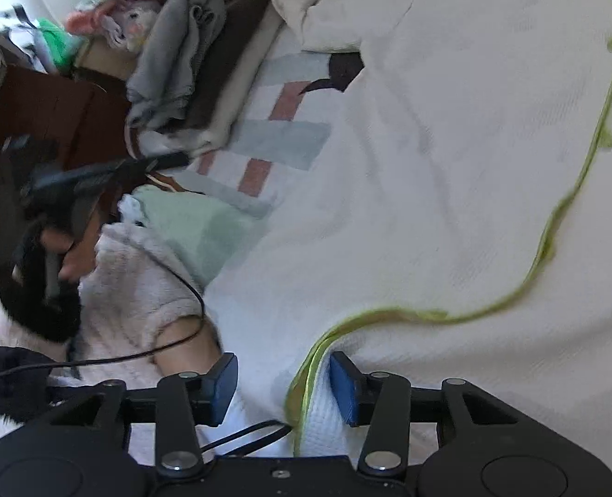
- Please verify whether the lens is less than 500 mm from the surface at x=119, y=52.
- No.
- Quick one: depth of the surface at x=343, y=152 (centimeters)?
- Around 34.6 cm.
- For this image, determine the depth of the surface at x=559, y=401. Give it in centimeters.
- Around 14.4 cm.
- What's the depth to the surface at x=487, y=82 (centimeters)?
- Around 24.1 cm.
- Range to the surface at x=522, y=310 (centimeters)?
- Around 17.9 cm.
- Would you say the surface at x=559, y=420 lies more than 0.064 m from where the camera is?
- Yes.
